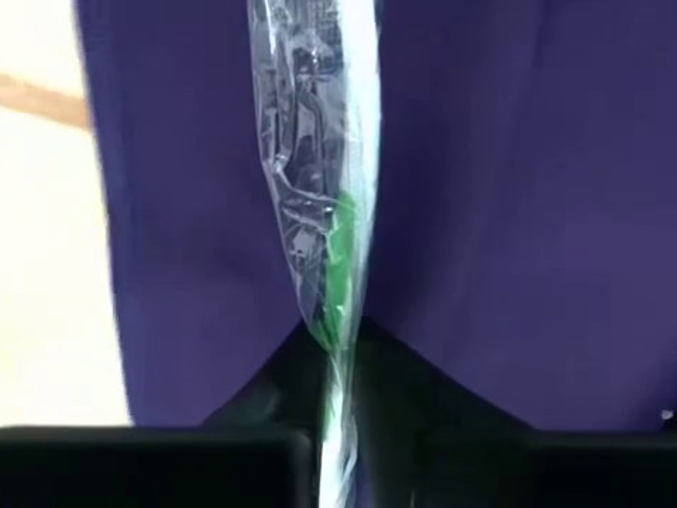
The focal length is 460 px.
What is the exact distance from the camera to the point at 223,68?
0.088m

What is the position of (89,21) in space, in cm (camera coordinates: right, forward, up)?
(-4.7, 8.1, 4.3)

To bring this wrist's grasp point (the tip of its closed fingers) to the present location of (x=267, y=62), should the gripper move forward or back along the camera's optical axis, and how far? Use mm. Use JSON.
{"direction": "back", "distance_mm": 21}

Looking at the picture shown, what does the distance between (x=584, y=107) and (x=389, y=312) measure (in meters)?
0.063

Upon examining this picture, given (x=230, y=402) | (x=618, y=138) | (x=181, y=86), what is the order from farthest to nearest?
(x=618, y=138) > (x=181, y=86) > (x=230, y=402)

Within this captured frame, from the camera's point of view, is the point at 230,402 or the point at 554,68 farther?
the point at 554,68

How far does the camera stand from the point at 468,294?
122 mm

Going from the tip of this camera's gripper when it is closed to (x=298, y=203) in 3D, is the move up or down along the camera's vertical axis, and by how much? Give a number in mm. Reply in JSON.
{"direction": "up", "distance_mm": 30}

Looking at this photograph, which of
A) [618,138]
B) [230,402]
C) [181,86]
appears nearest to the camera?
[230,402]

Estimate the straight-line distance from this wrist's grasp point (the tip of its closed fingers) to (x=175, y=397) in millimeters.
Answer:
51

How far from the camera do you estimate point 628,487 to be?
38mm

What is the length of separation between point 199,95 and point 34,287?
0.203ft

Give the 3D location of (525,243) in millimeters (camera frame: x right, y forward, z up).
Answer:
(46, 117, 3)

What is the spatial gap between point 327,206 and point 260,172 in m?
0.016

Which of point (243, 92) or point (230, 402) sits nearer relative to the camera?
point (230, 402)

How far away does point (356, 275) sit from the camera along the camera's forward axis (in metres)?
0.102

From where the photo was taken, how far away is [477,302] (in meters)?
0.123

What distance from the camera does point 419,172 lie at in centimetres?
10.4

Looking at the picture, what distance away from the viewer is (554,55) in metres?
0.098

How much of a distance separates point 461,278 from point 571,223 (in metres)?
0.029

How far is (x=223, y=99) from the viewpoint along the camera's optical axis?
0.296 feet

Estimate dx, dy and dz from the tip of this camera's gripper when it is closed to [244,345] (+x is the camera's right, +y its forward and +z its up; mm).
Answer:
(-25, 8, -5)

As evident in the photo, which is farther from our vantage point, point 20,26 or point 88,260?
point 88,260

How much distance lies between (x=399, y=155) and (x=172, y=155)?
0.049 meters

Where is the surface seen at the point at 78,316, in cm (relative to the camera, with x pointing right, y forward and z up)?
(-6.5, 10.9, -1.6)

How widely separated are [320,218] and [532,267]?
0.191 feet

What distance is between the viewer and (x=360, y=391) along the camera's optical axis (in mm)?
91
